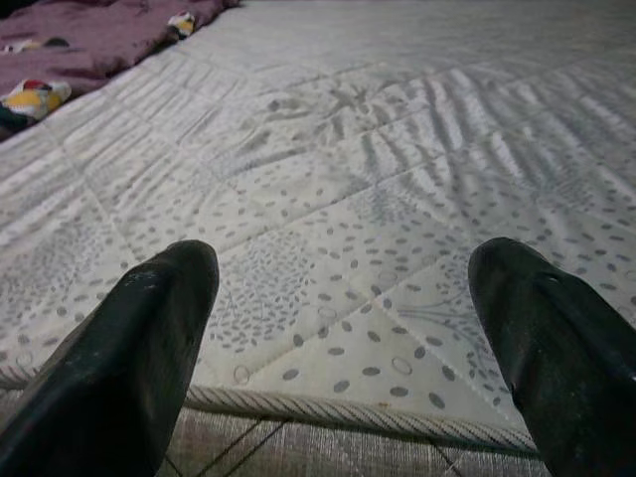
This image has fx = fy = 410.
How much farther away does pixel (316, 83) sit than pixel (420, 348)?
14.1 inches
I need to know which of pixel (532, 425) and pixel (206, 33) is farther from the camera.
pixel (206, 33)
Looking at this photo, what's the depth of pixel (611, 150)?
15.2 inches
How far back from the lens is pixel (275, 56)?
27.6 inches
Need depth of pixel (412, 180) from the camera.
13.8 inches
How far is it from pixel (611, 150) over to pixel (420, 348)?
12.7 inches
